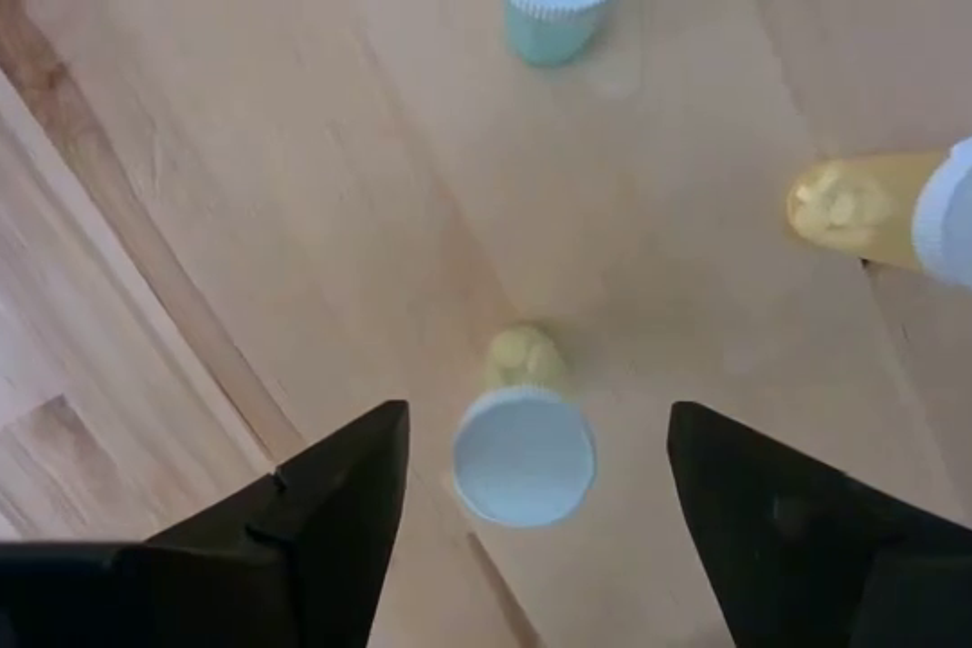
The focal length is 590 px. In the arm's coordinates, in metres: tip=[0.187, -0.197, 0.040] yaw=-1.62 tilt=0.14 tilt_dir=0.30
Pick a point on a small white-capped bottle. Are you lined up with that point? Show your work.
Small white-capped bottle: at (522, 449)
Going straight down, the gripper lands at: (550, 430)
Error right in the image ≈ -0.005 m
Error up in the image ≈ -0.001 m
Image right, in the arm's axes = (cos(yaw), sin(yaw)) = (cos(-1.62), sin(-1.62)) = (-0.049, -0.999)
Image up, in the arm's axes = (-sin(yaw), cos(yaw)) = (0.999, -0.049)
Move = error right × image right + error up × image up = -0.005 × (-0.049, -0.999) + (-0.001) × (0.999, -0.049) = (-0.001, 0.005) m
Target = tip + move = (0.187, -0.197) + (-0.001, 0.005) = (0.186, -0.192) m
Distance to move = √((-0.001)² + 0.005²) = 0.005 m
Lined up (within 0.02 m)? 0.005 < 0.02, so yes
